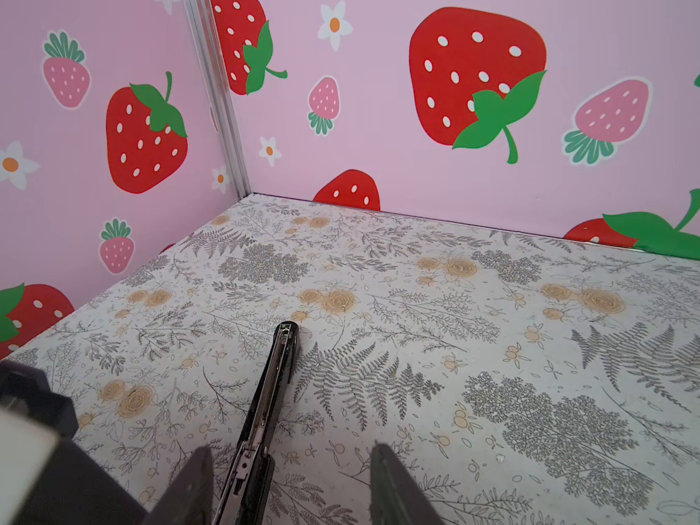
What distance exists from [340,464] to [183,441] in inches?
6.03

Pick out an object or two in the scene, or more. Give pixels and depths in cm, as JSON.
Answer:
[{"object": "stapler", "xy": [262, 411], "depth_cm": 30.7}]

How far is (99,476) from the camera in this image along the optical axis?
0.306 ft

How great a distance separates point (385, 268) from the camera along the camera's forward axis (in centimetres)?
51.6

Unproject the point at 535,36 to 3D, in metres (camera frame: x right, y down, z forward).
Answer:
(0.223, -0.261, 0.478)

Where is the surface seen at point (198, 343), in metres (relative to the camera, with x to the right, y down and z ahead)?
(-0.194, 0.097, 0.413)

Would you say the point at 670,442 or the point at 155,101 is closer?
the point at 670,442

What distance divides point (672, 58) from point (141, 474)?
67.3 cm

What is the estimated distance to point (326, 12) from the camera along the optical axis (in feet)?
1.861

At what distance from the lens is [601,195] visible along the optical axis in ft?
1.734

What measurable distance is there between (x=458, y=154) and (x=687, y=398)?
37.8 centimetres

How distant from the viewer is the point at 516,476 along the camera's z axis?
288mm

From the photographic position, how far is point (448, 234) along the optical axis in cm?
57.8

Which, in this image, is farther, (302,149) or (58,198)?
(302,149)

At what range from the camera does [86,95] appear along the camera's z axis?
0.501 m

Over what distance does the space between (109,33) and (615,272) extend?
0.798 metres

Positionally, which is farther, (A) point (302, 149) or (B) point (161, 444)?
(A) point (302, 149)

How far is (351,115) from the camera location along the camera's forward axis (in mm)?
633
